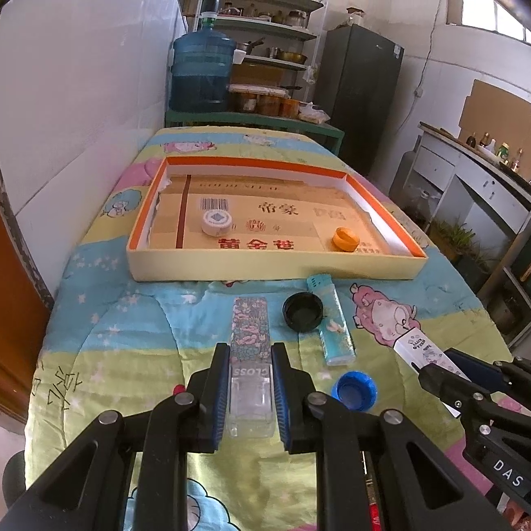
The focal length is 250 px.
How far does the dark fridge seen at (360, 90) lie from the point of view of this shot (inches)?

About 56.8 inches

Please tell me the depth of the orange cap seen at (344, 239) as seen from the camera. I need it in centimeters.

About 27.2 centimeters

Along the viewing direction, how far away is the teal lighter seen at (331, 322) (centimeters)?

About 18.0 centimeters

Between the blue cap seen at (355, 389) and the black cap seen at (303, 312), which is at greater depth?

The black cap

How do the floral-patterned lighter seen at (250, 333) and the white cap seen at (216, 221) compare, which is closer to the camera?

The floral-patterned lighter

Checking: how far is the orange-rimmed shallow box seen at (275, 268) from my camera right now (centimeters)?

About 20.3 centimeters

